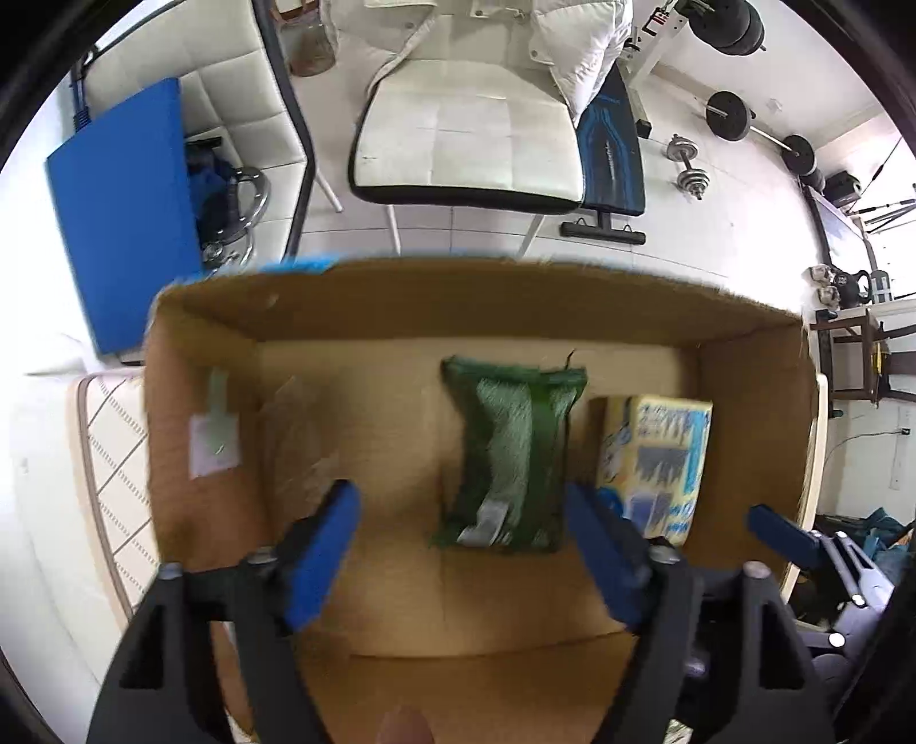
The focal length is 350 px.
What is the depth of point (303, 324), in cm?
16.3
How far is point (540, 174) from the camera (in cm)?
52.6
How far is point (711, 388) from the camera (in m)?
0.212
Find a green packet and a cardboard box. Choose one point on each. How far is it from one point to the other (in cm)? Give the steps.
Green packet: pixel (507, 505), depth ≈ 17.2 cm
Cardboard box: pixel (653, 448), depth ≈ 17.2 cm
Difference in the image plane ≈ 8.7 cm
Depth difference = 17.2 - 17.2 = 0.0 cm
Straight-line distance = √(difference in the image plane² + depth difference²) = √(8.7² + 0.0²) = 8.7 cm
